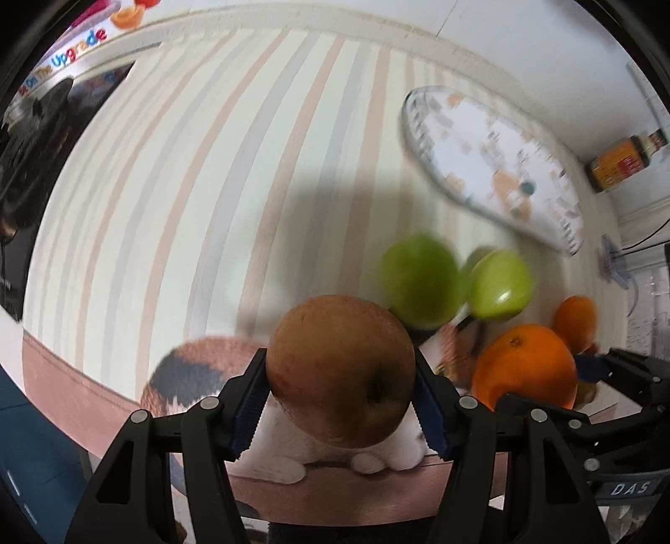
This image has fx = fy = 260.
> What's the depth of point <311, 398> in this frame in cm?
8.5
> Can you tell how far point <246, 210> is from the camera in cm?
18.3
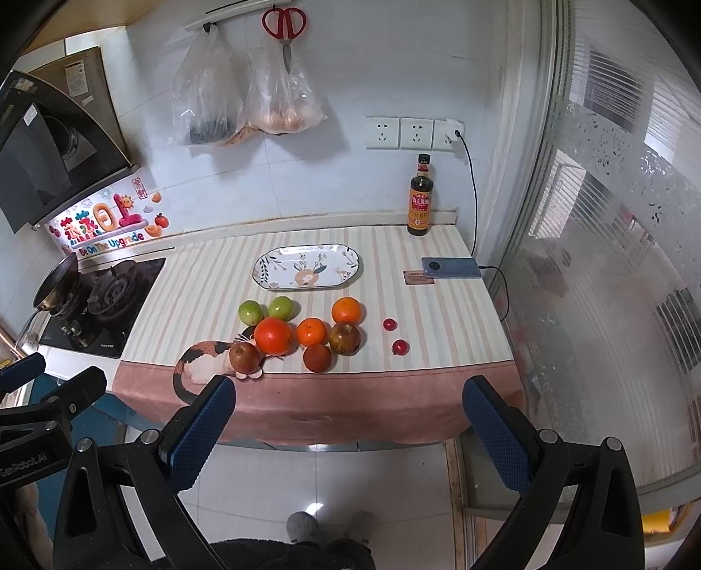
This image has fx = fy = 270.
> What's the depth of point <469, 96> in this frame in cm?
52.5
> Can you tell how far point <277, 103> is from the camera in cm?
46.9
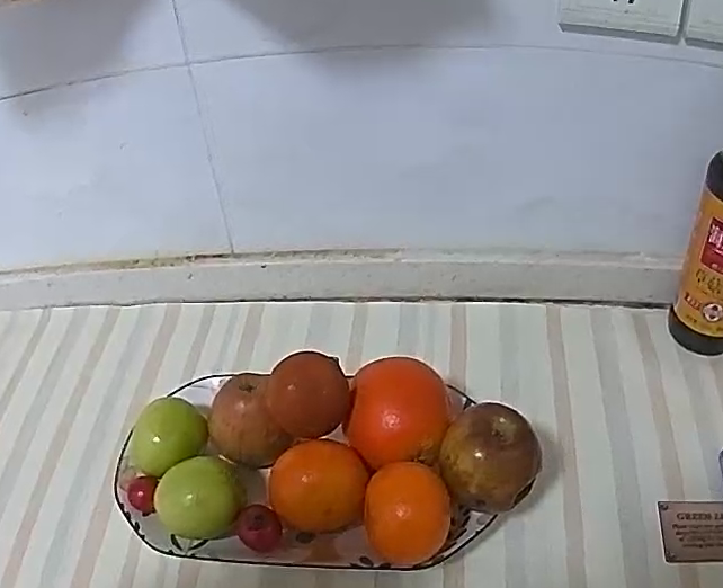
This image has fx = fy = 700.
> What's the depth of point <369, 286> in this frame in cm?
60.8
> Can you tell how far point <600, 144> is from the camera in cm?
50.2
